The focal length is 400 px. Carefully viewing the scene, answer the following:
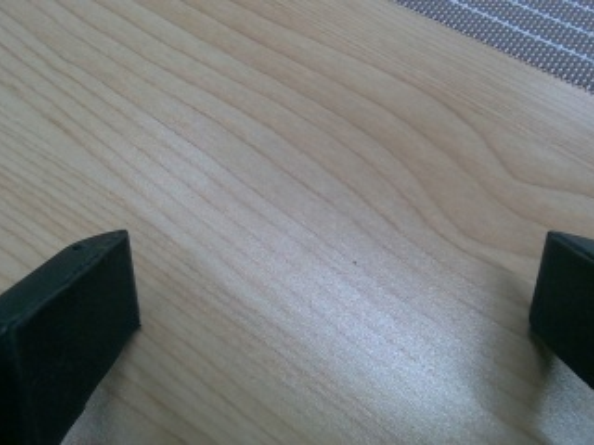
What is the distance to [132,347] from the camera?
93 millimetres

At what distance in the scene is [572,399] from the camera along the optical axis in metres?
0.088

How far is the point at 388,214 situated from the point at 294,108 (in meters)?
0.045

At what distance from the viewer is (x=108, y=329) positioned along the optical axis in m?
0.073

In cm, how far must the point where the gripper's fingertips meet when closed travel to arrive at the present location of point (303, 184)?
1.8

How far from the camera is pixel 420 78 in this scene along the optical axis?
0.130 meters

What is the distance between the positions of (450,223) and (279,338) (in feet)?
0.176

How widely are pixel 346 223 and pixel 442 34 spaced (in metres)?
0.082

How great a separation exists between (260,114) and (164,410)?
8.5 centimetres

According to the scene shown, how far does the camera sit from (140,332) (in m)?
0.095

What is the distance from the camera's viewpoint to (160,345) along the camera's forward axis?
9.3 cm

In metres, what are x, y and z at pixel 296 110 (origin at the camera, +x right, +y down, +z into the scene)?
(0.000, -0.035, 0.125)

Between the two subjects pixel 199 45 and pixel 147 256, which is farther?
pixel 199 45

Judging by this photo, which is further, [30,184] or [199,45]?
[199,45]

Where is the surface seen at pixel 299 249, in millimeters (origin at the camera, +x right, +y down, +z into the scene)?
(1, 7, 104)

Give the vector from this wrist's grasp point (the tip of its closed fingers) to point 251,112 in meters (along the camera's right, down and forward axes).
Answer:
(-0.023, -0.040, 0.012)

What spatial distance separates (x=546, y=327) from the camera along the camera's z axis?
8.5cm

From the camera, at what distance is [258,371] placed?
90mm

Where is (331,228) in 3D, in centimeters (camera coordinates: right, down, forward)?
(0.9, 0.2, 10.6)

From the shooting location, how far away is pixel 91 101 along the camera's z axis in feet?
0.415

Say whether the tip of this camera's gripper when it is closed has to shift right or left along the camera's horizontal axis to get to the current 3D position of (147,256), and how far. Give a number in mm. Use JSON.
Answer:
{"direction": "left", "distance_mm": 47}

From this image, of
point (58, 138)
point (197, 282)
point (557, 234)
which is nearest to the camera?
point (557, 234)

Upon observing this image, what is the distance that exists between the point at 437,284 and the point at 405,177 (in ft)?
0.104

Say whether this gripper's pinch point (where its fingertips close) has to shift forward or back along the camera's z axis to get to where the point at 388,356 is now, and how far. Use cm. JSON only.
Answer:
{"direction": "back", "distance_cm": 2.0}

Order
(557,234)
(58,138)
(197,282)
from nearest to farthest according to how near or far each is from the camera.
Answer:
(557,234), (197,282), (58,138)
